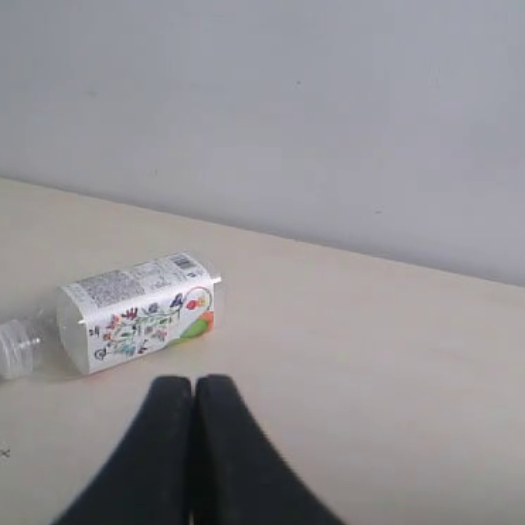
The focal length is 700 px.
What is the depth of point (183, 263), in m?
0.57
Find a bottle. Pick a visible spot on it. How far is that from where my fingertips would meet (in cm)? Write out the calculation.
Where the fingertips would meet: at (185, 417), depth ≈ 12.0 cm
Bottle: at (120, 316), depth ≈ 51.7 cm
Ahead = object depth − fingertip depth = 51.7 − 12.0 = 39.7 cm
Right of the fingertips ≈ -5.0 cm
Down from the fingertips ≈ 3.0 cm
Straight-line distance = √(ahead² + right² + down²) = √(39.7² + (-5.0)² + 3.0²) = 40.1 cm
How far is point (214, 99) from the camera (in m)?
0.72
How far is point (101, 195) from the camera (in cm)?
84.6
